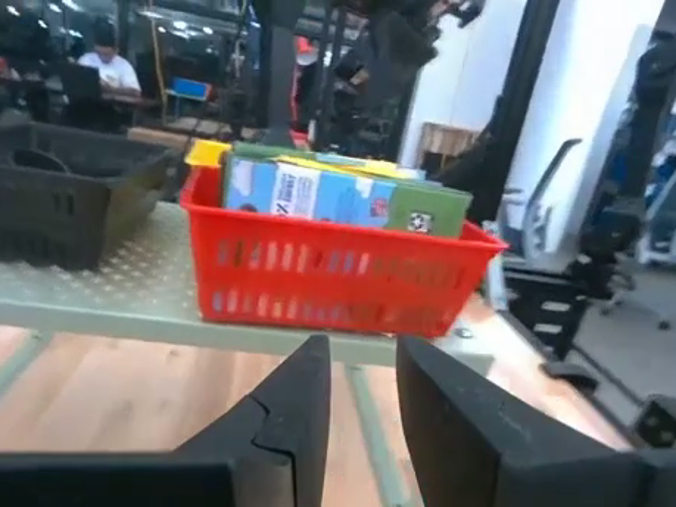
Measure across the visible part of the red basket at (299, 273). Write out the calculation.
Physical size ≈ 13.5 cm
Opposite edges: (192, 239), (466, 299)
Size in pixels = √((466 − 192)² + (299 − 239)²) = 280 px
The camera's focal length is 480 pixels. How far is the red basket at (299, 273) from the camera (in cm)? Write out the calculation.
Distance = focal length × physical size / size in pixels = 480 × 13.5 / 280 = 23.1 cm
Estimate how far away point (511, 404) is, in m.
0.07
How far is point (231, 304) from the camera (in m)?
0.23
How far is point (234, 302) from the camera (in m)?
0.23
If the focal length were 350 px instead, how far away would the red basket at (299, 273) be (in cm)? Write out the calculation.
Distance = focal length × physical size / size in pixels = 350 × 13.5 / 280 = 16.9 cm
